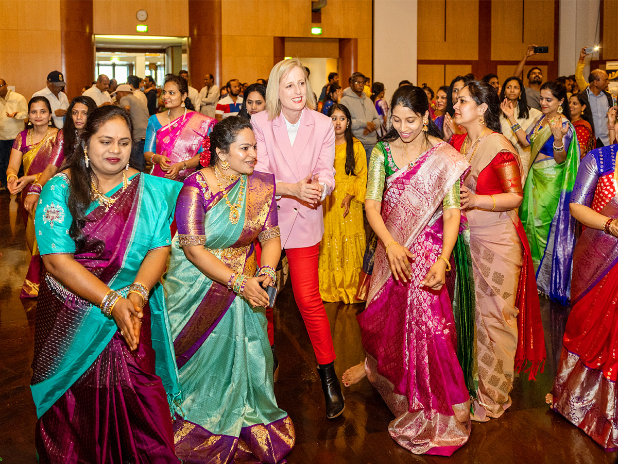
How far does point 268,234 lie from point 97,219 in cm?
71

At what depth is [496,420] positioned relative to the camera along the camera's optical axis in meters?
2.76

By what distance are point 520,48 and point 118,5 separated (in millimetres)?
9311

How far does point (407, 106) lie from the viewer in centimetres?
255

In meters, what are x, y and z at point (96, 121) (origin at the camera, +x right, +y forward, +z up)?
(-0.72, 2.08, 0.38)

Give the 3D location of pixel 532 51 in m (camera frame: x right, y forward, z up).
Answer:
(3.41, 9.30, 2.76)

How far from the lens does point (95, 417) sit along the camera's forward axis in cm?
203

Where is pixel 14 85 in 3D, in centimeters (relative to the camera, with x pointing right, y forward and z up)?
(-596, 1234, 296)

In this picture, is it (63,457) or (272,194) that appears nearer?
(63,457)

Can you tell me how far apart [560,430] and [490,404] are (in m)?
0.31

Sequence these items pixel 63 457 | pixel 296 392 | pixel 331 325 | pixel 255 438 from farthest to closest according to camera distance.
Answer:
pixel 331 325 → pixel 296 392 → pixel 255 438 → pixel 63 457

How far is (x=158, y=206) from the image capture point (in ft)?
7.07

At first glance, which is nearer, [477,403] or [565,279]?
[477,403]

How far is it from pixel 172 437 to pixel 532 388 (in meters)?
1.86

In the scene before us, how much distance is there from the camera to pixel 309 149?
280 cm

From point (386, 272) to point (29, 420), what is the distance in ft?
5.72

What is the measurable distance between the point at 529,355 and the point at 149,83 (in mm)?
9752

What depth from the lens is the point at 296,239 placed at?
2.76 m

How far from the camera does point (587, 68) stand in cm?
1348

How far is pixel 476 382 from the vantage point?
2.79 m

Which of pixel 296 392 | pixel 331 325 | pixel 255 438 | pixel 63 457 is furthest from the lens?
pixel 331 325

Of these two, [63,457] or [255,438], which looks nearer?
[63,457]

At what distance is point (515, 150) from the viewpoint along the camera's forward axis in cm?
282
